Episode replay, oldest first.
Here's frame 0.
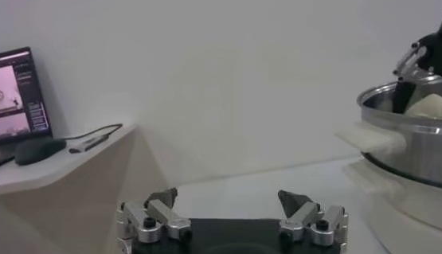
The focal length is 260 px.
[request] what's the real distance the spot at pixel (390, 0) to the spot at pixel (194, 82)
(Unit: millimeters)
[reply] roughly 492mm
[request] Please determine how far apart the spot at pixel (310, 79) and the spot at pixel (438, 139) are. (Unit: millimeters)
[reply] That's roughly 426mm.
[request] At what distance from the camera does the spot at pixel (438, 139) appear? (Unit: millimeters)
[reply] Roughly 254mm from the viewpoint.
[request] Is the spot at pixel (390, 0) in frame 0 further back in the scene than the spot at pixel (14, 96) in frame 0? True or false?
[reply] False.
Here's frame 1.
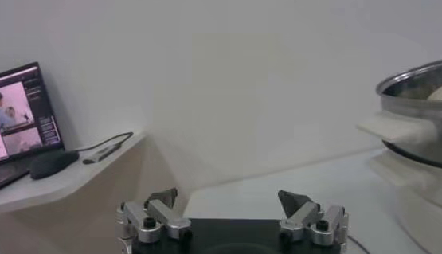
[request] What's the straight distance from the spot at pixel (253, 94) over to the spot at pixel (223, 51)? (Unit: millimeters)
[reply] Roughly 129mm in a straight line.
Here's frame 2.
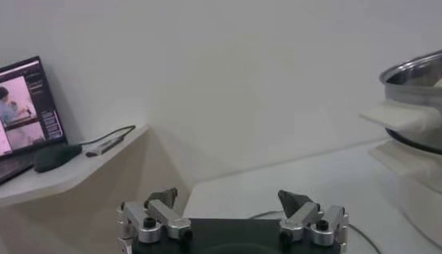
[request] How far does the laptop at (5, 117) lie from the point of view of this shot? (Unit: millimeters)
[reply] Its depth is about 740mm.
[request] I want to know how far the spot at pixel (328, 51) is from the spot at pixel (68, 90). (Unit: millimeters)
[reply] Around 704mm, point to point.
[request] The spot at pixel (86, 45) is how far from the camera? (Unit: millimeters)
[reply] Depth: 704mm.
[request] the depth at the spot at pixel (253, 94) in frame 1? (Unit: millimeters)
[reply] It's about 677mm away.
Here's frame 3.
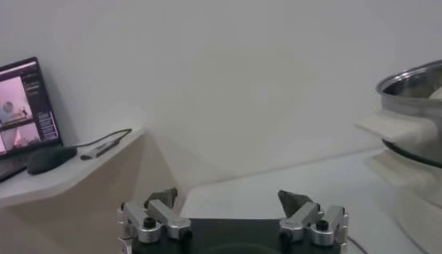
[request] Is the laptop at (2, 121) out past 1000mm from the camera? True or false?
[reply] False.
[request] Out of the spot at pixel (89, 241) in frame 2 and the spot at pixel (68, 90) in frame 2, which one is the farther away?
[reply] Looks like the spot at pixel (89, 241) in frame 2.
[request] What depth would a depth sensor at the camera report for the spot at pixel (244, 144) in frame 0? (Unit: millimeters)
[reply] 715mm from the camera.
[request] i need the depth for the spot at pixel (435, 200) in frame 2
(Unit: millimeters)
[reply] The spot at pixel (435, 200) in frame 2 sits about 304mm away.
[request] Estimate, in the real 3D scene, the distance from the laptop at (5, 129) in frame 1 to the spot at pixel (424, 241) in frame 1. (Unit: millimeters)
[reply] About 972mm.
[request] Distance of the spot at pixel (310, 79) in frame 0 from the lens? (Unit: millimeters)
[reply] Around 660mm.
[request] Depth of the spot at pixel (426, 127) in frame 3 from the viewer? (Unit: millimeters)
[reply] Maybe 263mm.
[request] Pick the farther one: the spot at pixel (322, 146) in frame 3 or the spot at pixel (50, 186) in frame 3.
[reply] The spot at pixel (322, 146) in frame 3, I'd say.
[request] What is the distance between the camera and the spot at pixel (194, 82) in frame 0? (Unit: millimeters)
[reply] 694mm or so.
